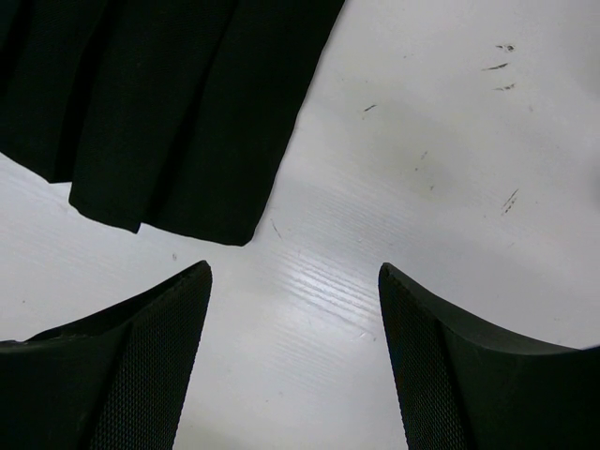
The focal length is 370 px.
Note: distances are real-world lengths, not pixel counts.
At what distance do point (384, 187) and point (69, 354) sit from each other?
207 mm

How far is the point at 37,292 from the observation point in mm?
255

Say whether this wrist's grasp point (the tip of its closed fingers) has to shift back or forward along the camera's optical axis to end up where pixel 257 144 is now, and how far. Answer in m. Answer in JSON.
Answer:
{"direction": "forward", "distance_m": 0.069}

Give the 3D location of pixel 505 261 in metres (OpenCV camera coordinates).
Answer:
(0.144, 0.028, 0.266)

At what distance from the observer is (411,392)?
0.101 m

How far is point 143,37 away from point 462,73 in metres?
0.181

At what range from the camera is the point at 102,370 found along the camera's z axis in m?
0.072

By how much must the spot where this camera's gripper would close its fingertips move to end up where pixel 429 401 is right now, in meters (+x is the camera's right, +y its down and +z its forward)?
(0.034, 0.022, -0.065)

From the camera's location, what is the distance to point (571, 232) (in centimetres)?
26.1

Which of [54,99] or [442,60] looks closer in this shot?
[54,99]

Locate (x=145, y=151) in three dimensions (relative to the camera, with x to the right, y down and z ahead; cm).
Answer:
(-8.6, -3.8, 19.4)

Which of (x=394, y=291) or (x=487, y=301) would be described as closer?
(x=394, y=291)

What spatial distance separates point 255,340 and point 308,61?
19.8 centimetres

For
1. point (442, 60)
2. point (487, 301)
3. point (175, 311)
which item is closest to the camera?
point (175, 311)

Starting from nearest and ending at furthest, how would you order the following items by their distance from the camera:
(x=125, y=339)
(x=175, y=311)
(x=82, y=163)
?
(x=125, y=339), (x=175, y=311), (x=82, y=163)

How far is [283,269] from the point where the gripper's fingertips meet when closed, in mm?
112

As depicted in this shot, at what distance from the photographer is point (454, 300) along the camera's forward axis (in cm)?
27.5

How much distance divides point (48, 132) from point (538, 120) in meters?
0.292

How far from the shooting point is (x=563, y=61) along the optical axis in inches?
8.70

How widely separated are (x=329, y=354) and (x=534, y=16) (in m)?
0.262

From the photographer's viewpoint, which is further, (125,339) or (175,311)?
(175,311)

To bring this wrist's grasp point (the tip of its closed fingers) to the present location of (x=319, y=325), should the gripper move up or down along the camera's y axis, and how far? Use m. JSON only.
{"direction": "down", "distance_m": 0.059}

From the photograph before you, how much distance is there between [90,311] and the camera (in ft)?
0.862

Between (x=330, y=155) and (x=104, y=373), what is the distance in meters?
0.185

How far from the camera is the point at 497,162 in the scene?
0.789 ft

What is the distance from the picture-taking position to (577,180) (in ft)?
0.812

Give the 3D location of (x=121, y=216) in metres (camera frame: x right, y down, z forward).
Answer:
(-0.099, -0.003, 0.193)
